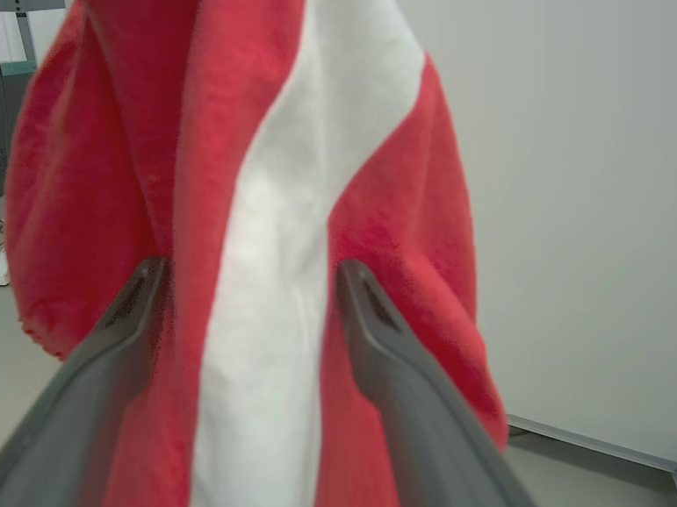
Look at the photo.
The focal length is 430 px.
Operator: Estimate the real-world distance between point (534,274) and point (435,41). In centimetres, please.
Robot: 31.1 centimetres
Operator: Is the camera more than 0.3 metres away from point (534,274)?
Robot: Yes
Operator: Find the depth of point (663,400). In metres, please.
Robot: 0.613 metres
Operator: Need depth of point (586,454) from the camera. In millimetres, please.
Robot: 744 millimetres
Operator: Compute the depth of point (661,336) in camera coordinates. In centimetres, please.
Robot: 57.9 centimetres
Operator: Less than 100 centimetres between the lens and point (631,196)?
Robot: Yes
